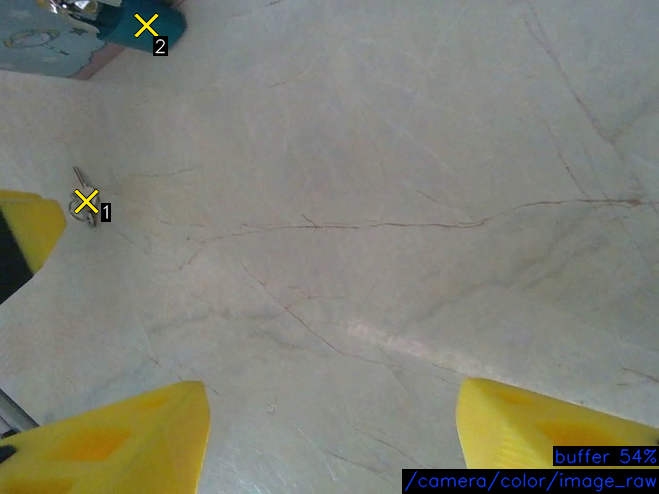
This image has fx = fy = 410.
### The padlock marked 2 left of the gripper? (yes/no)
yes

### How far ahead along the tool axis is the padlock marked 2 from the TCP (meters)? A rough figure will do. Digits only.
0.11

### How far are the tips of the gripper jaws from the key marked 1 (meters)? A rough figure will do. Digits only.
0.22

